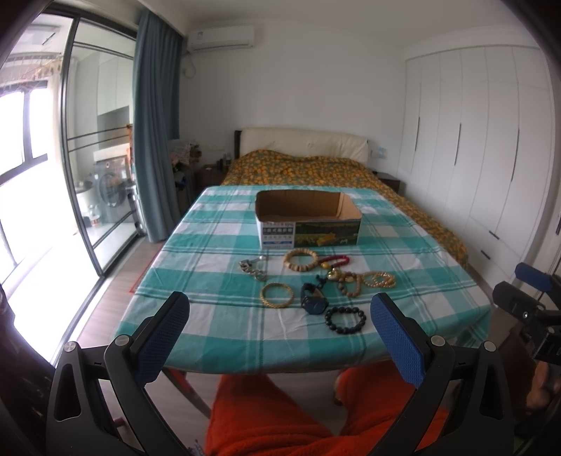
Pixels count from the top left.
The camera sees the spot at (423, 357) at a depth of 0.2 feet.
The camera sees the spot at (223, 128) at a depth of 8.3 feet.
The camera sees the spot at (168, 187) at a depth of 6.4 feet.
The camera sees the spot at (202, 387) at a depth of 2.6 feet.
